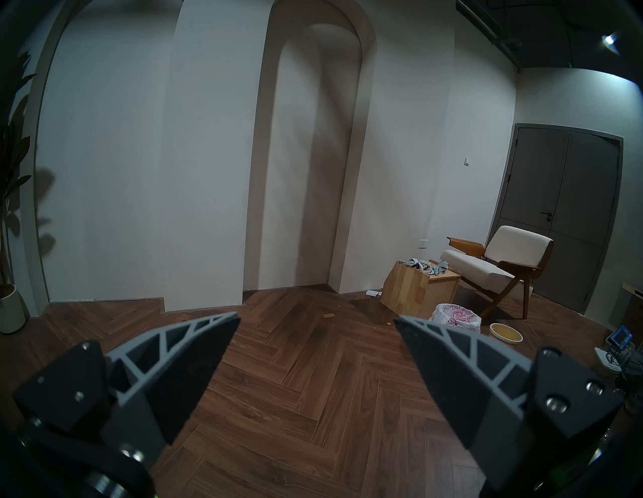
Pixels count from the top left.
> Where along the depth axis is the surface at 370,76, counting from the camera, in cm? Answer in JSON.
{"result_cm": 165}
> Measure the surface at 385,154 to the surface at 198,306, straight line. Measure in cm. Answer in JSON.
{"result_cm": 174}
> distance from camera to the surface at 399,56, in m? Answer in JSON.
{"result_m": 1.67}
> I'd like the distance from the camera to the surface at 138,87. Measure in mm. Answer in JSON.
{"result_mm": 1157}
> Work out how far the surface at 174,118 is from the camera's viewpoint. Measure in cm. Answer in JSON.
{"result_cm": 117}
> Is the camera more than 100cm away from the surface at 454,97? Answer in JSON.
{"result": true}
